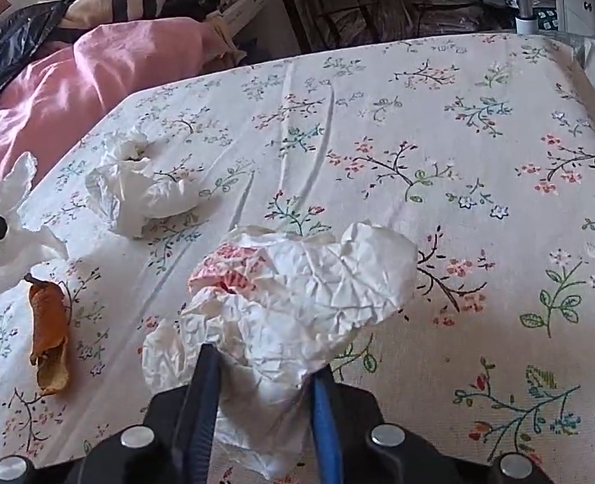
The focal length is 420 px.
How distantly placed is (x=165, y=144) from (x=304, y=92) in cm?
13.3

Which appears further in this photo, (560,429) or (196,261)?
(196,261)

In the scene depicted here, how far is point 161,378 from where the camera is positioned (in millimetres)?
115

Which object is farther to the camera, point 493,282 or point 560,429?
point 493,282

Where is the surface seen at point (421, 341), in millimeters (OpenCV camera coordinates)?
(48, 38, 154)

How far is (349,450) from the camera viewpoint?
7.3 centimetres

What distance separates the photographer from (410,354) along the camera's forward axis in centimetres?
15.2

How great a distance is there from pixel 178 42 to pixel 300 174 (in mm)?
510

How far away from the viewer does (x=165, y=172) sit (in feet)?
1.058

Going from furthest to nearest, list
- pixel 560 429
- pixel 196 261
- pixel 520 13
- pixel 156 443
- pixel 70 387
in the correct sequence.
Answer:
pixel 520 13, pixel 196 261, pixel 70 387, pixel 560 429, pixel 156 443

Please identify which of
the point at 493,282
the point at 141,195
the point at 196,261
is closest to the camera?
the point at 493,282

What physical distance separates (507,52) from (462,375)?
285mm

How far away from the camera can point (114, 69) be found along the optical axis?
0.554 meters

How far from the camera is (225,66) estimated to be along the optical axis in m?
0.771

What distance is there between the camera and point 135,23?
638 mm

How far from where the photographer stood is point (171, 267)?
23.4cm

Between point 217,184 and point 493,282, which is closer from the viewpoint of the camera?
point 493,282

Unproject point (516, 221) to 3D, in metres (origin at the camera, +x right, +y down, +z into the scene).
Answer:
(0.104, -0.010, 0.181)

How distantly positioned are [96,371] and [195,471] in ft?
0.488

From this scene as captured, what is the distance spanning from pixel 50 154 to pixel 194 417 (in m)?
0.471

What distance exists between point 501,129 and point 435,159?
51mm

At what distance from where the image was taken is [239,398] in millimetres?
106

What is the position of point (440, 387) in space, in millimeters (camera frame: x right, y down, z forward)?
(52, 51, 138)
